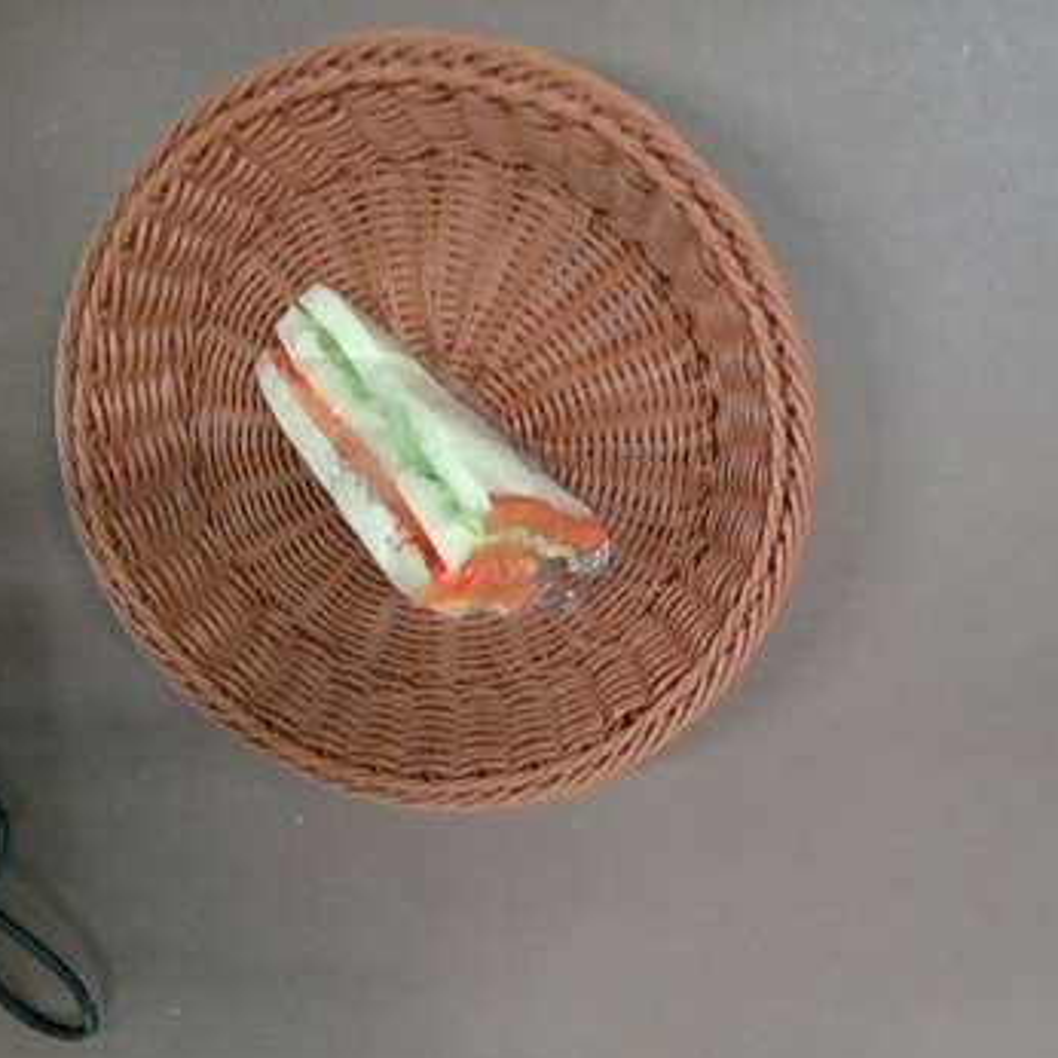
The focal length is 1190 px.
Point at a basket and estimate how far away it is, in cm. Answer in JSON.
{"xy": [481, 191], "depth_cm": 46.2}
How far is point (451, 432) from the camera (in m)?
0.45
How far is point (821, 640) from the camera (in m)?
0.51
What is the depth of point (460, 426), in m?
0.46
